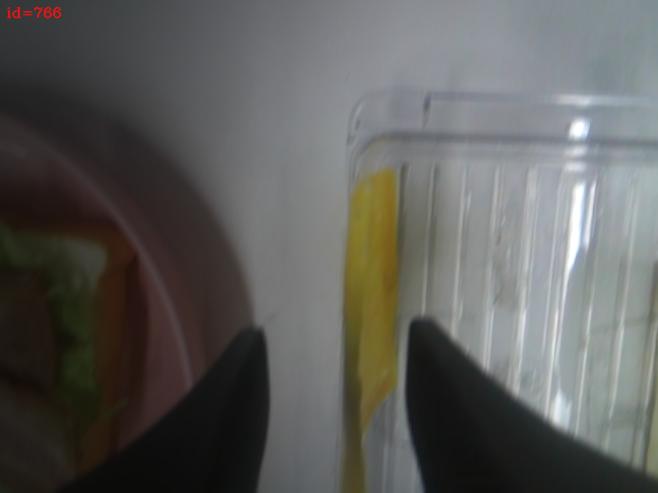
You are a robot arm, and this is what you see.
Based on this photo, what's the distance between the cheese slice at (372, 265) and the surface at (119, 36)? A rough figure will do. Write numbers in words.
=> Eleven centimetres
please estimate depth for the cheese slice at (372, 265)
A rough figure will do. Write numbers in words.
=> Twenty centimetres
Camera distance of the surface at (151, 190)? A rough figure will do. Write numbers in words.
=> Twenty-two centimetres
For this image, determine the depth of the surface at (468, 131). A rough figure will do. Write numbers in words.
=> Twenty centimetres
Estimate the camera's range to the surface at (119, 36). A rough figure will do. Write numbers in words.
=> Twenty-one centimetres
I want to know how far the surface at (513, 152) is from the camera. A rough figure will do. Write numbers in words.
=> Twenty centimetres
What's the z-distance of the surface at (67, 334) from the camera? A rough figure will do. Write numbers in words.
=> Twenty centimetres
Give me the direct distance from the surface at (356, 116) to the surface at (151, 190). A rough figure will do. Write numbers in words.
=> Seven centimetres
